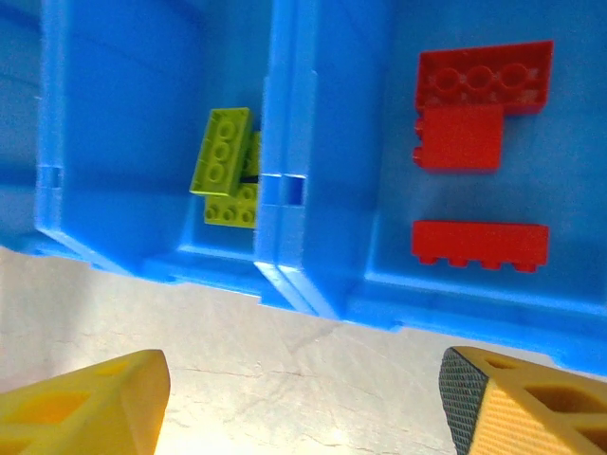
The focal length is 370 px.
If the gripper and the red lego seen at column 494, row 244 were listed in the camera's left-to-right order, would the red lego seen at column 494, row 244 come first? -> no
If the photo is flipped horizontally, on which side of the green lego seen at column 224, row 147 would the red lego seen at column 494, row 244 appear: left or right? -> left
If you swept your eyes down from the top edge of the picture, which of the red lego seen at column 494, row 244 or the green lego seen at column 224, row 147 would you come to first? -> the green lego
